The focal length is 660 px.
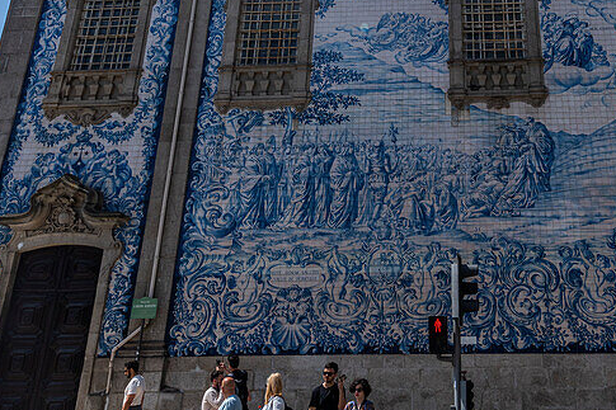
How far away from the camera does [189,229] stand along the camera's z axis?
42.7 ft

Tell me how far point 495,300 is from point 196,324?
208 inches

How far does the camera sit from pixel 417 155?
12378 mm

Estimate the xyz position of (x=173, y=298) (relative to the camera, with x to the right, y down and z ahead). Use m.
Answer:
(-2.28, 1.60, 12.75)

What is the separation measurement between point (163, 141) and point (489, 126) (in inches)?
250

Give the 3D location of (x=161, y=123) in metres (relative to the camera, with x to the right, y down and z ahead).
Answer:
(-2.77, -1.66, 13.64)

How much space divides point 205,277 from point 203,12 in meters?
5.62

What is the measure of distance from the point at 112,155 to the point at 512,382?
861 centimetres

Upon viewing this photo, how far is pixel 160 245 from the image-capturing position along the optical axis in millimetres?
12907

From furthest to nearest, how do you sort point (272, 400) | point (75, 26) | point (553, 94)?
point (75, 26) → point (553, 94) → point (272, 400)

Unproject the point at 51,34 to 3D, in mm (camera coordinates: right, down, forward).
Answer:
(-5268, -3664, 14816)

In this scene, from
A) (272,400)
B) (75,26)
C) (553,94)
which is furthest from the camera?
(75,26)

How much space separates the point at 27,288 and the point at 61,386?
192 centimetres

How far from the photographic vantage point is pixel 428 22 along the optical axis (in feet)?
43.1

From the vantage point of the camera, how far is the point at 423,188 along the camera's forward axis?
12.2 metres

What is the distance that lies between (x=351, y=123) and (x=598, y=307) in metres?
5.71

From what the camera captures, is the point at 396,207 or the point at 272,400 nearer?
the point at 272,400

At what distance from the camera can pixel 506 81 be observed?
40.7ft

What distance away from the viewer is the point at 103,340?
12.8 metres

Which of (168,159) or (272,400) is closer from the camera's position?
(272,400)

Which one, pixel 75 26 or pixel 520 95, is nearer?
pixel 520 95

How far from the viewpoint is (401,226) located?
39.6 feet

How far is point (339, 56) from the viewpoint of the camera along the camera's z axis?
13.4 metres
